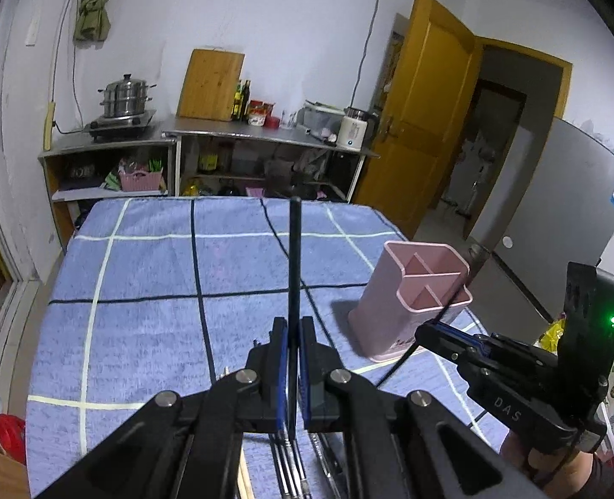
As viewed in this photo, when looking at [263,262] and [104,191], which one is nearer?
[263,262]

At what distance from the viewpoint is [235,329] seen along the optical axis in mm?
320

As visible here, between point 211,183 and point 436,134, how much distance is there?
5.306ft

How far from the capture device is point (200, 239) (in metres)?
0.447

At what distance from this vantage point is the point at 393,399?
0.069 metres

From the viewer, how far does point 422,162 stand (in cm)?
174.1

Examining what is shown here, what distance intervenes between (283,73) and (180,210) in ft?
4.362

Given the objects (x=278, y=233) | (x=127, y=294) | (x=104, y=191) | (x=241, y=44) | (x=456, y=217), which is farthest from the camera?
(x=456, y=217)

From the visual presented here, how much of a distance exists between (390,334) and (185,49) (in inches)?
64.93

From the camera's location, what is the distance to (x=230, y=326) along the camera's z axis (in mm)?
323

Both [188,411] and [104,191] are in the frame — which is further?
[104,191]

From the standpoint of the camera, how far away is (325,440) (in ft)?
0.751

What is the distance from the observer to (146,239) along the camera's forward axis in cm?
40.3

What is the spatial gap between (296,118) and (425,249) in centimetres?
147.7

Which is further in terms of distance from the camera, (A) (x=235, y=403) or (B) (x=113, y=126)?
(B) (x=113, y=126)

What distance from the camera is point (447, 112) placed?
4.989ft

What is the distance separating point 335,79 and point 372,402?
6.082 ft

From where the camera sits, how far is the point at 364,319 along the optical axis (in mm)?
356

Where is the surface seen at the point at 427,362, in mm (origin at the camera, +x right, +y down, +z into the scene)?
(190, 173, 348)

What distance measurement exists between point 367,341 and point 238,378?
30.4 cm

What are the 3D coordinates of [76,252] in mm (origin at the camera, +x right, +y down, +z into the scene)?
(-396, 2, 320)

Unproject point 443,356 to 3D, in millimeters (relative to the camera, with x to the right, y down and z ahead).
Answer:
(98, 74, 156)

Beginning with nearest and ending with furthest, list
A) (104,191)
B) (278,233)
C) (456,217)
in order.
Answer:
1. (278,233)
2. (104,191)
3. (456,217)
